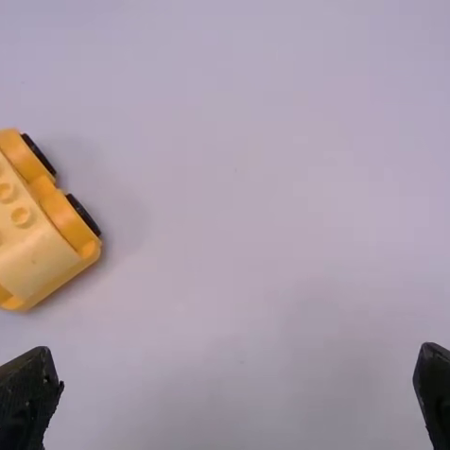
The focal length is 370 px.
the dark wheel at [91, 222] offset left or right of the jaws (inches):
2.8 left
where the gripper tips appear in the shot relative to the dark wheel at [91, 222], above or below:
below
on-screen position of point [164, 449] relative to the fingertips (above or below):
below
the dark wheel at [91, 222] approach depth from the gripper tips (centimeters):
9.7
